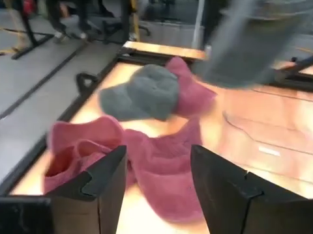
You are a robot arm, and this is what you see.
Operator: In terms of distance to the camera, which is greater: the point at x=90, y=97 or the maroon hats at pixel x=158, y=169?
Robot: the point at x=90, y=97
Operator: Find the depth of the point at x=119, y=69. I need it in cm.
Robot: 71.7 cm
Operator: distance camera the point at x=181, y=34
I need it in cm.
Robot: 303.6 cm
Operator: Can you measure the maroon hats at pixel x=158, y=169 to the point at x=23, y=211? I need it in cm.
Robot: 34.7 cm
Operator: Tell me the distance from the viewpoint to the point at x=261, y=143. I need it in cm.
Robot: 49.3 cm
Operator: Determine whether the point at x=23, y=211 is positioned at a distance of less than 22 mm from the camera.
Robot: nope
